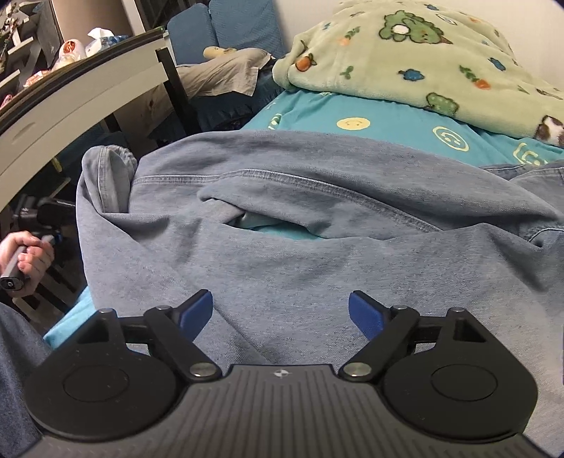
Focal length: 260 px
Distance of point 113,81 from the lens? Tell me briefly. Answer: Maybe 0.538 m.
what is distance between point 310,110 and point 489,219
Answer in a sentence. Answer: It's about 0.474 m.
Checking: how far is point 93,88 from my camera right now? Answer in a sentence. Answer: I'd estimate 0.494 m.
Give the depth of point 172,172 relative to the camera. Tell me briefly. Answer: Approximately 0.321 m.
